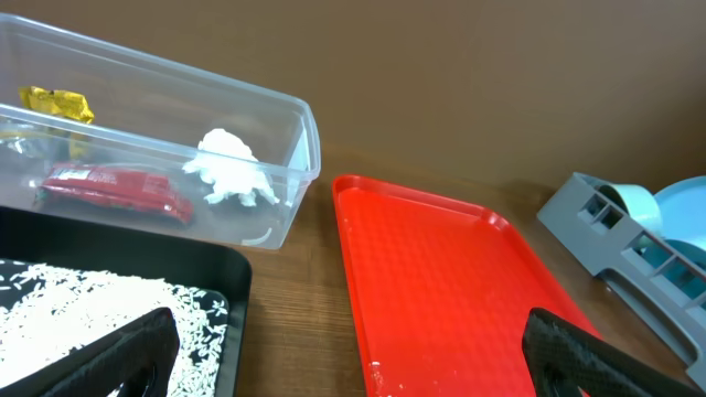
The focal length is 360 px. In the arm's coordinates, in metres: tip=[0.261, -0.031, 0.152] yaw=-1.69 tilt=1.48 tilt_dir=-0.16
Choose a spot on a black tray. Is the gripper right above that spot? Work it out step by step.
Black tray: at (74, 244)
Going straight down, the gripper lands: below the image
Error right in the image ~ -0.157 m
Error up in the image ~ 0.133 m
Image right, in the arm's axes = (cos(yaw), sin(yaw)) = (cos(-1.69), sin(-1.69)) = (-0.119, -0.993)
Image up, in the arm's axes = (-sin(yaw), cos(yaw)) = (0.993, -0.119)
Move = error right * image right + error up * image up = -0.157 * (-0.119, -0.993) + 0.133 * (0.993, -0.119) = (0.151, 0.140) m
Target = tip + move = (0.261, -0.031) + (0.151, 0.140) = (0.412, 0.109) m
Distance to move = sqrt(0.151**2 + 0.140**2) = 0.206 m
Lined up (within 0.02 m)? 0.206 >= 0.02, so no
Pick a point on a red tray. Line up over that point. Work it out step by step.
Red tray: at (449, 277)
Going straight down, the gripper lands: below the image
Error right in the image ~ 0.180 m
Error up in the image ~ 0.245 m
Image right, in the arm's axes = (cos(yaw), sin(yaw)) = (cos(-1.69), sin(-1.69)) = (-0.119, -0.993)
Image up, in the arm's axes = (-sin(yaw), cos(yaw)) = (0.993, -0.119)
Move = error right * image right + error up * image up = 0.180 * (-0.119, -0.993) + 0.245 * (0.993, -0.119) = (0.222, -0.208) m
Target = tip + move = (0.261, -0.031) + (0.222, -0.208) = (0.483, -0.239) m
Distance to move = sqrt(0.222**2 + (-0.208)**2) = 0.304 m
Lined up to begin with (within 0.02 m)? 0.304 >= 0.02, so no
